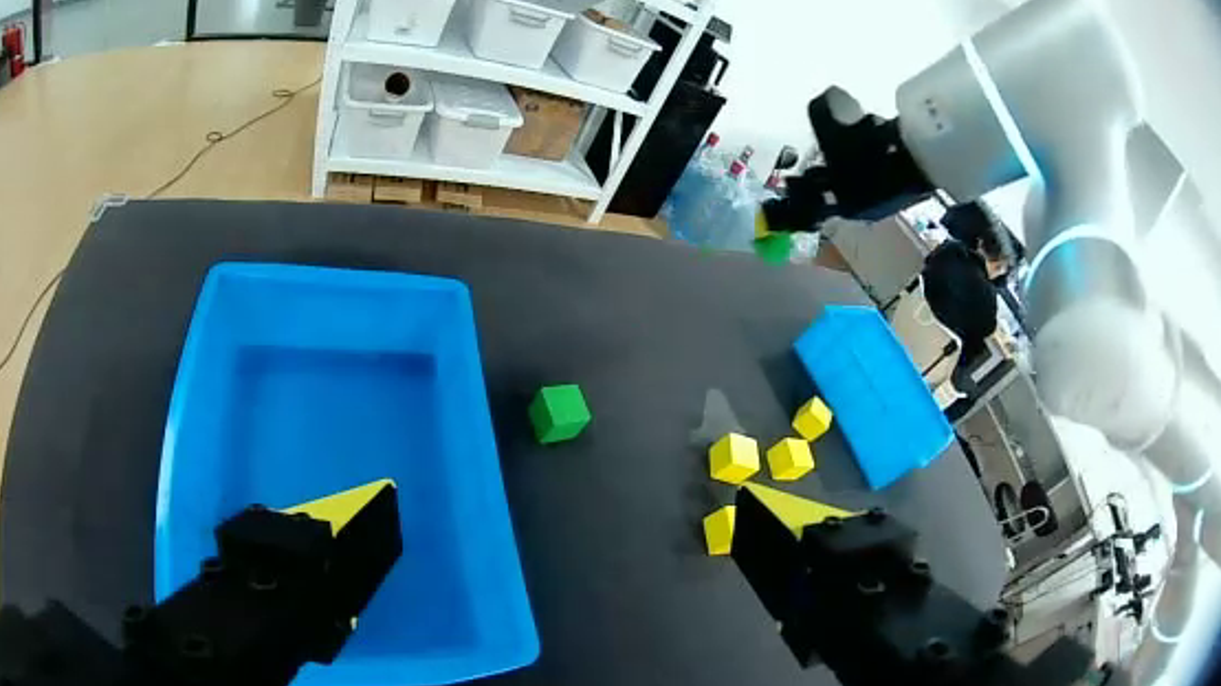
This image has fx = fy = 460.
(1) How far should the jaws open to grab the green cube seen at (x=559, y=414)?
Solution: A grasp on the green cube seen at (x=559, y=414) requires a jaw opening of about 4.0 cm.
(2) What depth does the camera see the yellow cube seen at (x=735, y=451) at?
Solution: Seen from the camera, the yellow cube seen at (x=735, y=451) lies at a depth of 34.5 cm.
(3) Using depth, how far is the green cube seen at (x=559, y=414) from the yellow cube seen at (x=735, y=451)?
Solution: The direct distance between the green cube seen at (x=559, y=414) and the yellow cube seen at (x=735, y=451) works out to 15.0 cm.
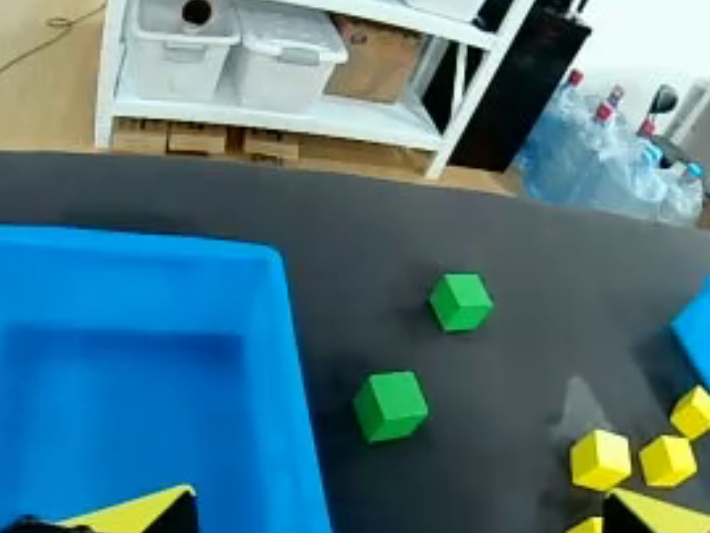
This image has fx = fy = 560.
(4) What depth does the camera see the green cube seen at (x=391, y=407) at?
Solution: Seen from the camera, the green cube seen at (x=391, y=407) lies at a depth of 31.2 cm.
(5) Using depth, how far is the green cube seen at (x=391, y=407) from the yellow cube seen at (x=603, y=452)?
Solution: The direct distance between the green cube seen at (x=391, y=407) and the yellow cube seen at (x=603, y=452) works out to 15.1 cm.
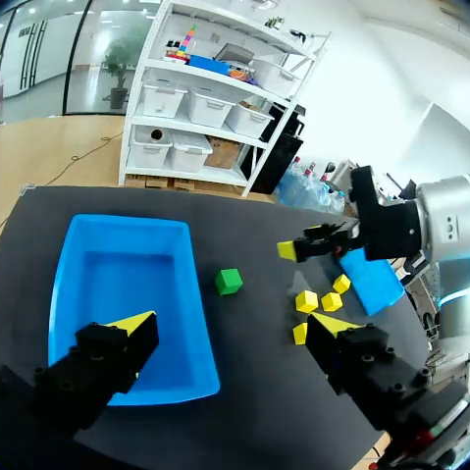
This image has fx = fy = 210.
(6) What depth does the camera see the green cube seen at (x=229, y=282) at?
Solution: Seen from the camera, the green cube seen at (x=229, y=282) lies at a depth of 31.2 cm.
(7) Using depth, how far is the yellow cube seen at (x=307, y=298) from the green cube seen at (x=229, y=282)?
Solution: The direct distance between the yellow cube seen at (x=307, y=298) and the green cube seen at (x=229, y=282) works out to 15.1 cm.
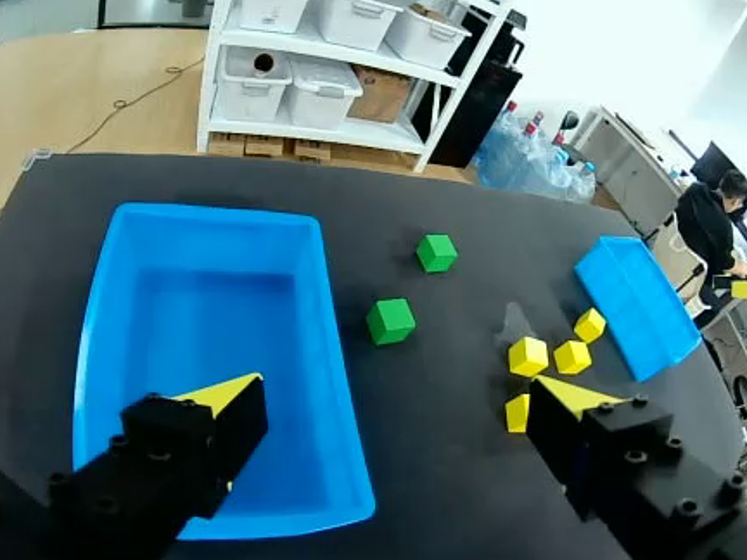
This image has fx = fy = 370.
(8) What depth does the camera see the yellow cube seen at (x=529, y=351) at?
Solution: Seen from the camera, the yellow cube seen at (x=529, y=351) lies at a depth of 34.5 cm.
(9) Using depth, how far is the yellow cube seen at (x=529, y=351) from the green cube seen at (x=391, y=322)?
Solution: The direct distance between the yellow cube seen at (x=529, y=351) and the green cube seen at (x=391, y=322) works out to 15.1 cm.
